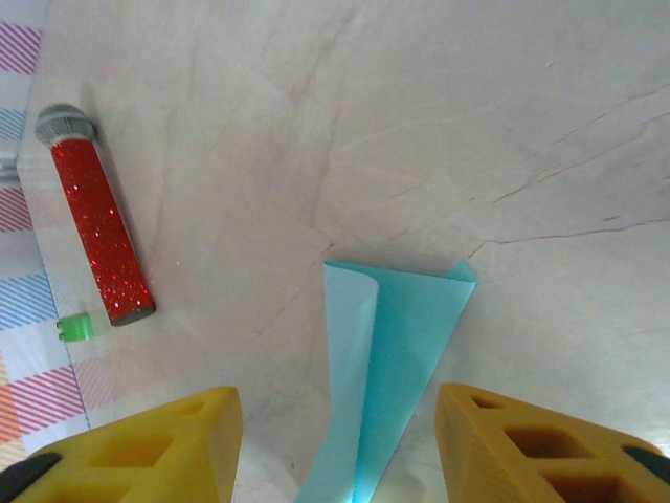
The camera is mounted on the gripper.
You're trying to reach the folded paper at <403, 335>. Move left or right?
right

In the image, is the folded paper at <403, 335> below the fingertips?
no

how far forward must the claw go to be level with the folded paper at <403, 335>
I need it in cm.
~9.1 cm

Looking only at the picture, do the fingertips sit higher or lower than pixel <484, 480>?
higher

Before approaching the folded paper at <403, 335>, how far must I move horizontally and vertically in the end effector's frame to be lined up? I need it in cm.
right 3.3 cm, then down 4.9 cm

